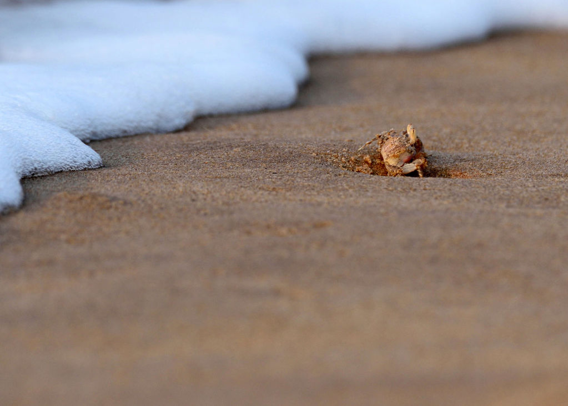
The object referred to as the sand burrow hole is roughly 10.4 cm long.
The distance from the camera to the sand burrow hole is 58.0 cm.
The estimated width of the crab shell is 3.0 cm.
